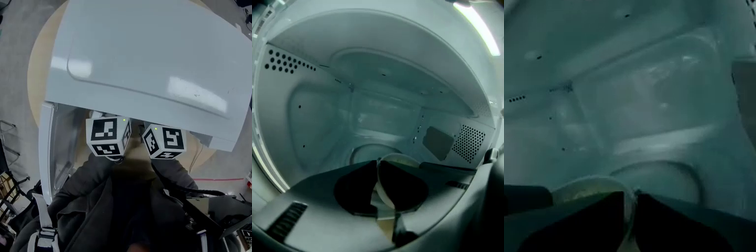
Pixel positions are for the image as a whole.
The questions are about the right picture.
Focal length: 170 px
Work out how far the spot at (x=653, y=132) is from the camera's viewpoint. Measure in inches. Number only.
12
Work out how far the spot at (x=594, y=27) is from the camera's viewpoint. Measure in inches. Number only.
6
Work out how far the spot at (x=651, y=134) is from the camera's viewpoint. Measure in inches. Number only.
12
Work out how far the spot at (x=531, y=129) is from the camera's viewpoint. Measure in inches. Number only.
10
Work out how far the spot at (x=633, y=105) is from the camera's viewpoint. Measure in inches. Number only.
12
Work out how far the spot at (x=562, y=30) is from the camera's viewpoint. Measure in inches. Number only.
5
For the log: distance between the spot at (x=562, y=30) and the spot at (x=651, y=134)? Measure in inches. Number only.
9
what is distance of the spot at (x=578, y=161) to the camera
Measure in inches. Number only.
13
